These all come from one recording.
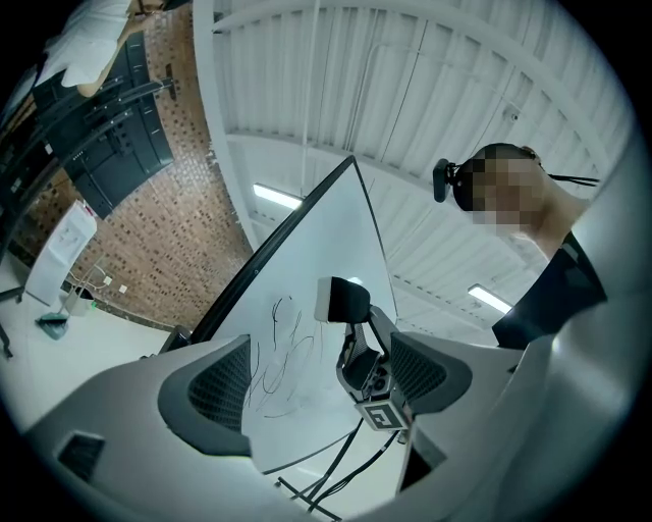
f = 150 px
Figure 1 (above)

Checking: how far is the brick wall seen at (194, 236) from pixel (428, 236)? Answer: 3.36 m
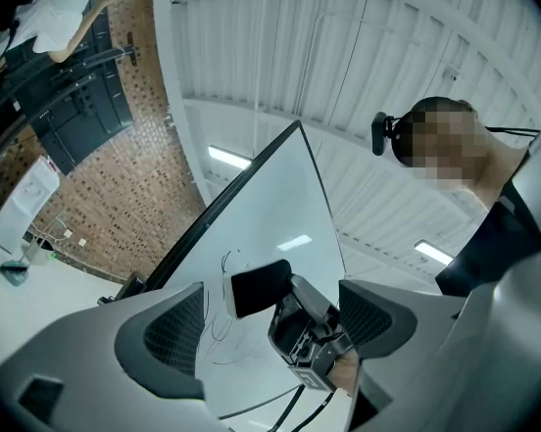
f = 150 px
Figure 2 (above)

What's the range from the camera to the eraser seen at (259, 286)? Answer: 0.17 m
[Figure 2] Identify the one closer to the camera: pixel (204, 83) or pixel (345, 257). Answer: pixel (204, 83)
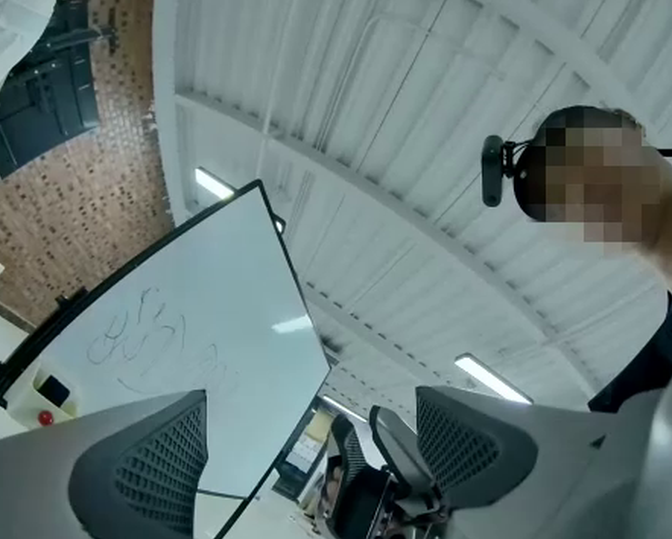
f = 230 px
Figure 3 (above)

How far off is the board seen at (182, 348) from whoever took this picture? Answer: 0.52 m
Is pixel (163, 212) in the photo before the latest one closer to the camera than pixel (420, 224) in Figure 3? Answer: no
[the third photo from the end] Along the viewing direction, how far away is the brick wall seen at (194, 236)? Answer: 1.94 m
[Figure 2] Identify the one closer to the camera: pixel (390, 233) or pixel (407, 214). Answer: pixel (407, 214)
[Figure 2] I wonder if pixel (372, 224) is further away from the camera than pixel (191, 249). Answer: yes
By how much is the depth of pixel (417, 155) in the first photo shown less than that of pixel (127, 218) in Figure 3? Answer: 0.92 m
